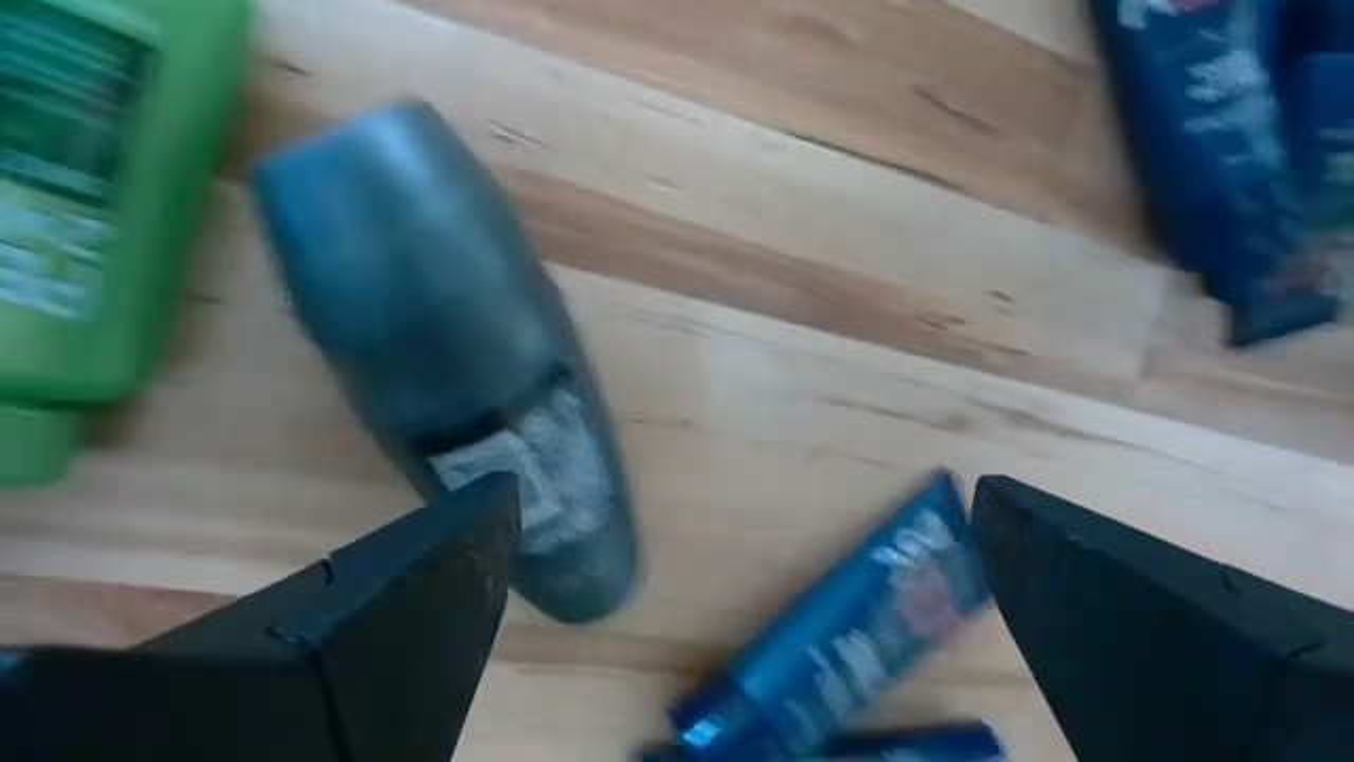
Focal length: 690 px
Suppose the image is cut in two down the middle and only the right piece is saved. Is the green bottle located at 119,66 in the saved piece? -> no
As a diptych made by cutting this image in two, which panel shows the green bottle located at 119,66, right or left? -> left
